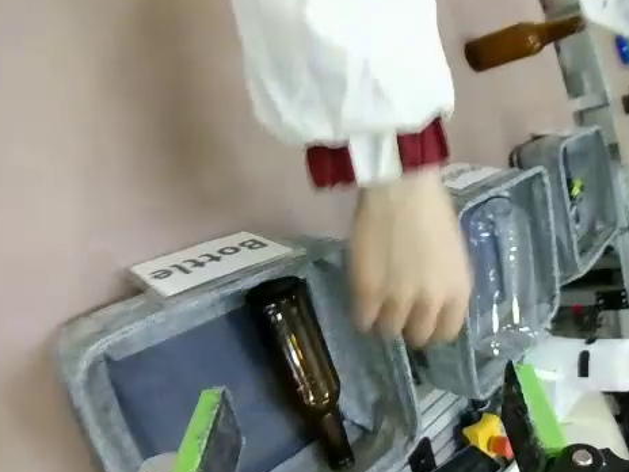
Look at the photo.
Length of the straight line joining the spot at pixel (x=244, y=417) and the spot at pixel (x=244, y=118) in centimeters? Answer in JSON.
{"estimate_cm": 27.2}
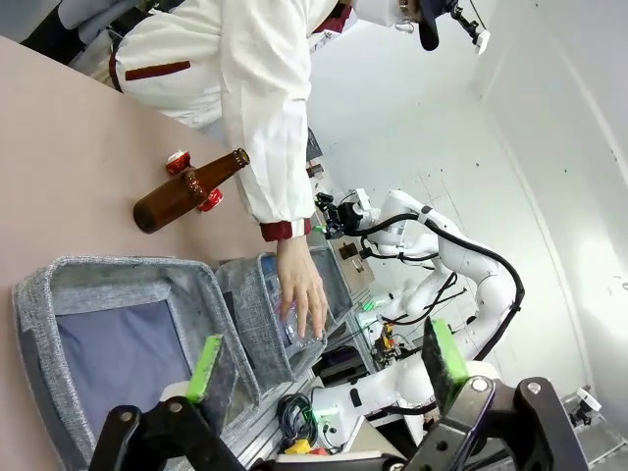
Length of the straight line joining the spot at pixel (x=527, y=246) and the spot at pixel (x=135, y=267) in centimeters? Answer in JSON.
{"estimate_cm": 383.8}
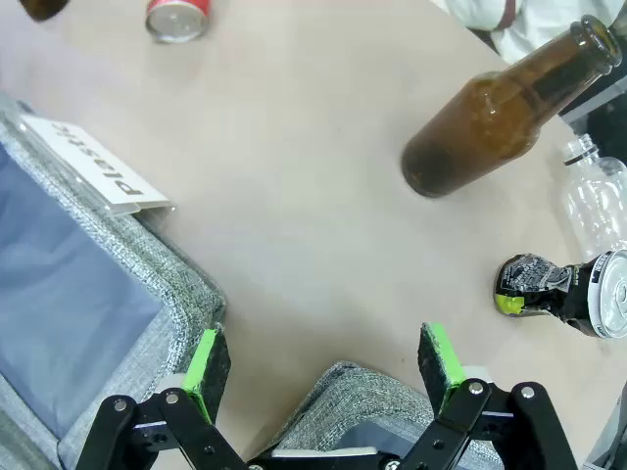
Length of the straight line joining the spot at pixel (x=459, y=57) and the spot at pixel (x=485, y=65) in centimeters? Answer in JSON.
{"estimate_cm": 3.2}
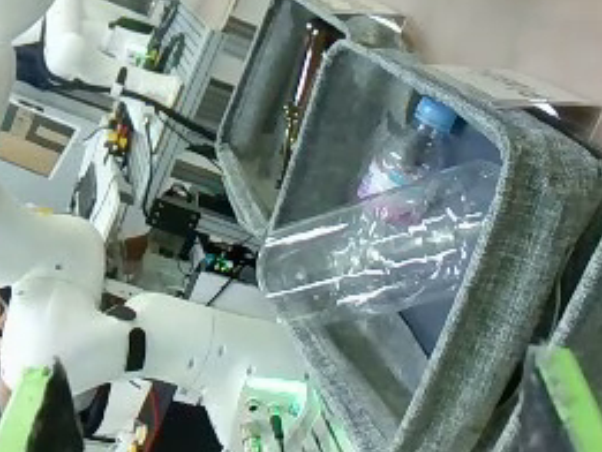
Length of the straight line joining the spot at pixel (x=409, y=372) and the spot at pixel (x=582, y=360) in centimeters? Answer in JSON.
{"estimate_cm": 24.4}
